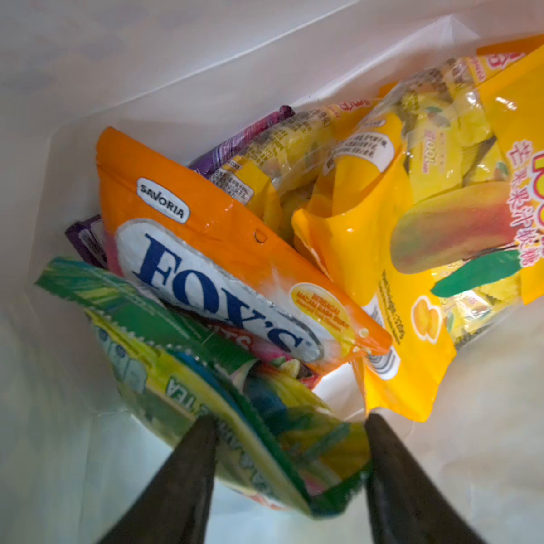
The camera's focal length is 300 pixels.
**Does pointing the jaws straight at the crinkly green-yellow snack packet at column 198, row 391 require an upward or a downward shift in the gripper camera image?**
Up

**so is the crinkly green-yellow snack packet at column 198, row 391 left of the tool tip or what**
Yes

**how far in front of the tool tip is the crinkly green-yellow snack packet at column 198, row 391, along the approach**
0.2 in

